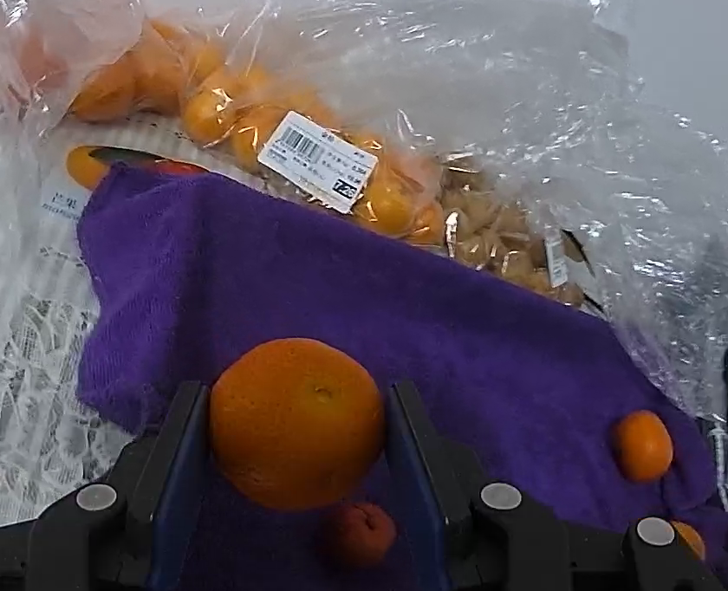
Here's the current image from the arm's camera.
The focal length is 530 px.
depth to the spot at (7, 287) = 16.0 cm
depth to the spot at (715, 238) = 31.4 cm
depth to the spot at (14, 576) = 6.0 cm
